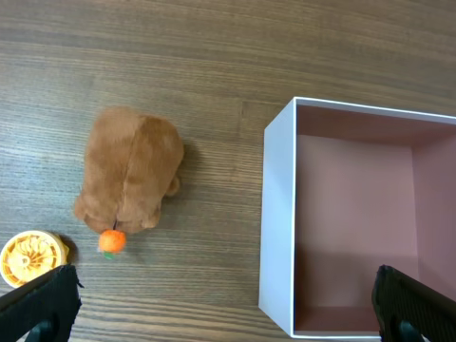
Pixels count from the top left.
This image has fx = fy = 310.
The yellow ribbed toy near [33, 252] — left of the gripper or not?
Yes.

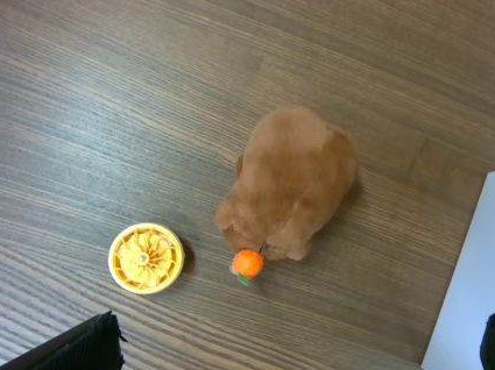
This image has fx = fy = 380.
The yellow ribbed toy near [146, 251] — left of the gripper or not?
Yes.

